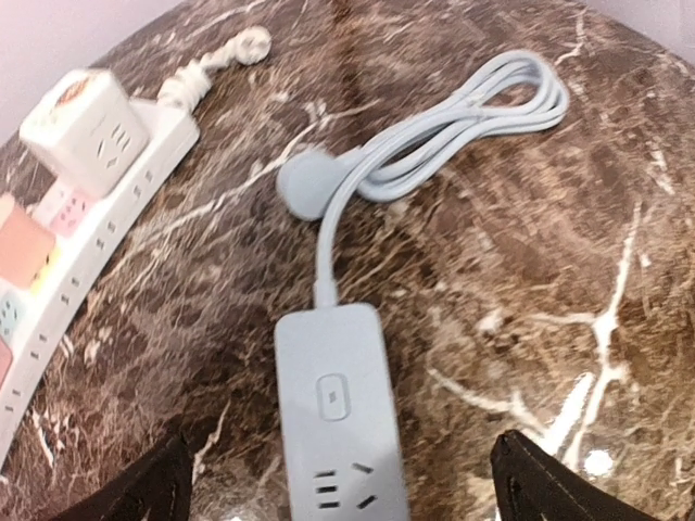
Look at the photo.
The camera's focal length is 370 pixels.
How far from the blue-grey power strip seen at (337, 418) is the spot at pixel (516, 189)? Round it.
17 cm
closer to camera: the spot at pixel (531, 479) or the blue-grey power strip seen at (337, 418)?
the spot at pixel (531, 479)
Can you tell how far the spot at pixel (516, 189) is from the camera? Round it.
20 cm
